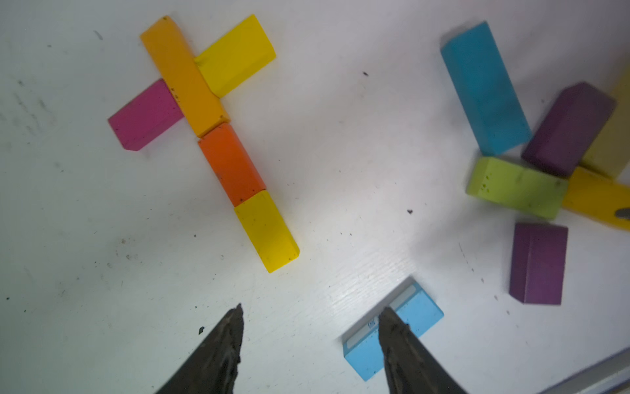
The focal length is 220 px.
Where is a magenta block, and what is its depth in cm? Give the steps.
Location: (144, 115)
Opposite edges: (118, 138), (172, 97)
Size in the image = √((172 - 118)² + (138 - 97)²) = 68 px
True size ≈ 5.9 cm
Distance from the camera = focal length · true size / size in the image = 220 · 5.9 / 68 = 19.1 cm
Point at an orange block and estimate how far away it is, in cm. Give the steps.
Location: (231, 163)
Opposite edges: (212, 130), (250, 197)
Size in the image = √((250 - 212)² + (197 - 130)²) = 77 px
True size ≈ 6.1 cm
Distance from the camera = focal length · true size / size in the image = 220 · 6.1 / 77 = 17.4 cm
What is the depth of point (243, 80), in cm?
19.0
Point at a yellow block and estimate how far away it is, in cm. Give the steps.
Location: (267, 232)
Opposite edges: (249, 198), (285, 264)
Size in the image = √((285 - 249)² + (264 - 198)²) = 75 px
True size ≈ 6.0 cm
Distance from the camera = focal length · true size / size in the image = 220 · 6.0 / 75 = 17.6 cm
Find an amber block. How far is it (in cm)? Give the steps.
Location: (184, 75)
Opposite edges: (154, 24), (214, 128)
Size in the image = √((214 - 154)² + (128 - 24)²) = 120 px
True size ≈ 9.3 cm
Distance from the camera = focal length · true size / size in the image = 220 · 9.3 / 120 = 17.1 cm
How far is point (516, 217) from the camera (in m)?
0.184
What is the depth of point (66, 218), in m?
0.213
